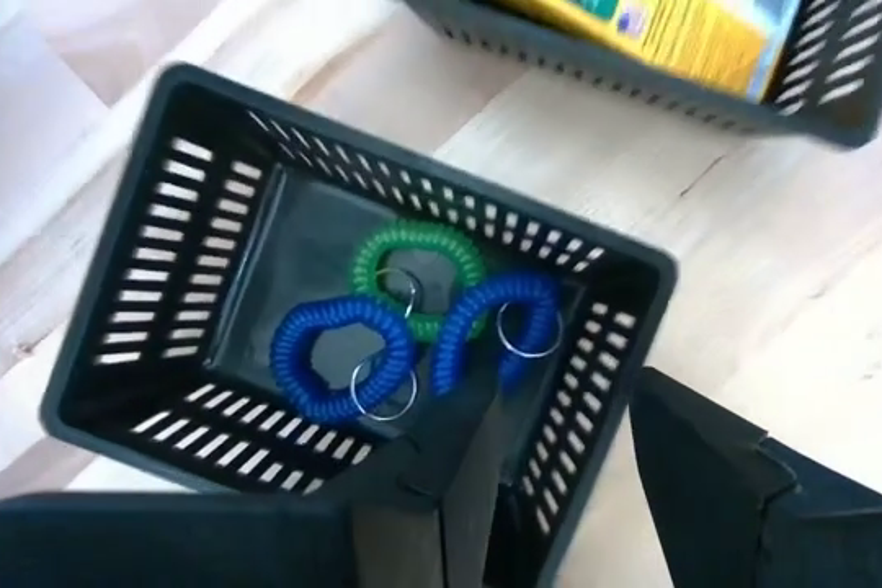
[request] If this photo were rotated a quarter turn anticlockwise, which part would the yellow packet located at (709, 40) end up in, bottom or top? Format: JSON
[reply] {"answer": "top"}
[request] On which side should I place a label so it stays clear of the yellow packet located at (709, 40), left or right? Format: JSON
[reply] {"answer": "left"}
